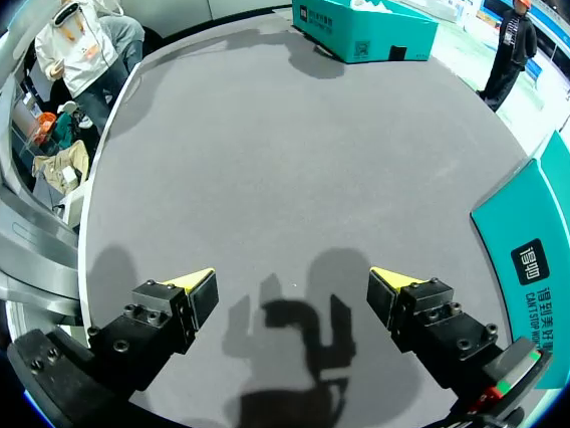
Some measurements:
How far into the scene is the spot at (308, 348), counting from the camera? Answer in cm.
about 18.9 cm
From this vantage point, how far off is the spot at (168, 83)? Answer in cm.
about 42.6 cm
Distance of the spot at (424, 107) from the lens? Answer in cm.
about 31.0 cm
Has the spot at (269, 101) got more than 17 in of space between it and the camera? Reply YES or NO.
NO
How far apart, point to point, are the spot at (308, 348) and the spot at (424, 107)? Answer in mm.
about 442 mm
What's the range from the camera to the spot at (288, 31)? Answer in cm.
about 49.6 cm
